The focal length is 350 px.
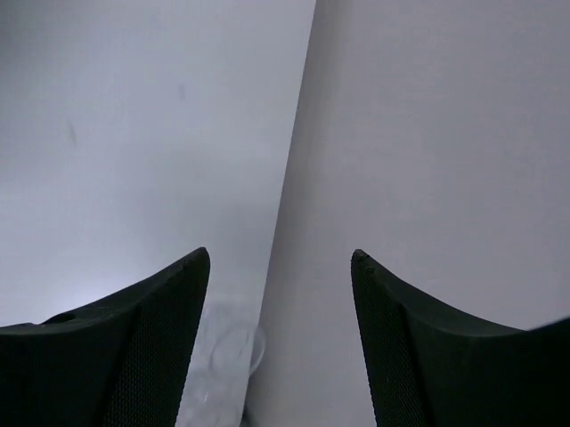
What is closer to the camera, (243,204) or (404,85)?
(404,85)

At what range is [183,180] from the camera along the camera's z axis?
1.161 ft

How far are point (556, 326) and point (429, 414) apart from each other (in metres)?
0.042

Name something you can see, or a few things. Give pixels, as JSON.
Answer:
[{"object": "small clear cup", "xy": [235, 350]}]

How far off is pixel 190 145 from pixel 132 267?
13.3cm

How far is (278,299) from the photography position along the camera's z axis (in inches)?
18.13

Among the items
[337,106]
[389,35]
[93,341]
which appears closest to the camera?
[93,341]

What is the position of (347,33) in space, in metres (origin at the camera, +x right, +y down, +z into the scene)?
(0.064, -0.208, 0.405)

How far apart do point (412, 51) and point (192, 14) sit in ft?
0.698

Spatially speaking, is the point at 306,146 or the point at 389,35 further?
the point at 306,146

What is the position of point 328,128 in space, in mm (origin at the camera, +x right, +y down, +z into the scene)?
(42, -99, 419)

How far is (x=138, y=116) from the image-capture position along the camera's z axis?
31.9 centimetres

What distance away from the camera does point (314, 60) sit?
42.0cm

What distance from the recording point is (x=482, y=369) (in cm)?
5.0

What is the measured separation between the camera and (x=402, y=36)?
0.342 meters

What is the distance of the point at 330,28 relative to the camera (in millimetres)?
419

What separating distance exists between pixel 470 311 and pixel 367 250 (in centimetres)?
11.4

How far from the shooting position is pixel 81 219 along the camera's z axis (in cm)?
30.7
